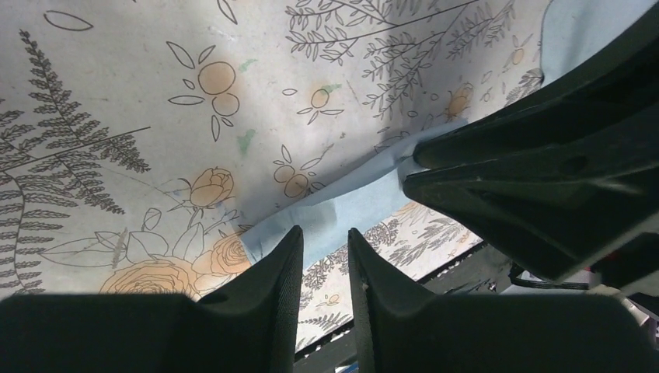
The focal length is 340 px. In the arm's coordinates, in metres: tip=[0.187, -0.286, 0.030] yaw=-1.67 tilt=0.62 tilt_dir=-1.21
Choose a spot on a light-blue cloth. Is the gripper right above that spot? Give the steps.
Light-blue cloth: at (353, 203)
Going straight down, the gripper lands at: (308, 213)
Gap right in the picture: about 0.023 m
Gap up in the picture: about -0.002 m
Picture right, in the arm's axes = (cos(yaw), sin(yaw)) = (cos(-1.67), sin(-1.67)) = (-0.099, -0.995)
Picture up, in the arm's axes = (-sin(yaw), cos(yaw)) = (0.995, -0.099)
Move = gap right * picture right + gap up * picture up = 0.023 * (-0.099, -0.995) + (-0.002) * (0.995, -0.099) = (-0.004, -0.023) m
Goal = tip + move = (0.187, -0.286) + (-0.004, -0.023) = (0.183, -0.309) m
Length of the move = sqrt((-0.004)^2 + (-0.023)^2) = 0.023 m
Lined up (within 0.02 m)? 0.023 >= 0.02, so no
